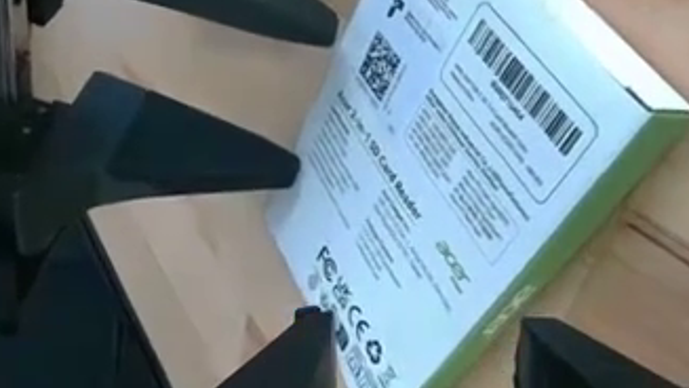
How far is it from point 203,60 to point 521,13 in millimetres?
197

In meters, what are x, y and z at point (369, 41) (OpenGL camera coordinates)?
(0.007, 0.039, -0.175)

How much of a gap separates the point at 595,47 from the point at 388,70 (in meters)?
0.06

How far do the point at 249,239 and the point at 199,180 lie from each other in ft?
0.28

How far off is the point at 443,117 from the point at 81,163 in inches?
3.71

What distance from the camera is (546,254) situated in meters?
0.14

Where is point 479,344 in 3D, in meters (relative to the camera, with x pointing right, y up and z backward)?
(0.032, -0.036, -0.162)

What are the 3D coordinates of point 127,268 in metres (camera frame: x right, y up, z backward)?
(-0.130, -0.045, -0.411)

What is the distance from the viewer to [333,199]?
193 millimetres

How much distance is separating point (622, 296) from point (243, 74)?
0.18m

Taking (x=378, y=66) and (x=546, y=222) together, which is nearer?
(x=546, y=222)

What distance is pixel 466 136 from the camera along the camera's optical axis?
0.15 m

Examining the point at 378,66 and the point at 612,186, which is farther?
the point at 378,66

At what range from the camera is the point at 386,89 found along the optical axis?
0.560 ft

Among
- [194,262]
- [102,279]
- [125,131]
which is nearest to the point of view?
[125,131]

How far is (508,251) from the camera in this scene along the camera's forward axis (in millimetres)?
142

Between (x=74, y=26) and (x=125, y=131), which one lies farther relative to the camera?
(x=74, y=26)

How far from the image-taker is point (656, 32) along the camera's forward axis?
0.13m

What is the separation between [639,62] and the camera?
5.09 inches

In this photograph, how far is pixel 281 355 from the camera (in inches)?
3.43

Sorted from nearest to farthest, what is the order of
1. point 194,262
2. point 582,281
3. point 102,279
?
point 582,281
point 194,262
point 102,279

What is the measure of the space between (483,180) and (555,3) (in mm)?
38

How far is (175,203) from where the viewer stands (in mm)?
341
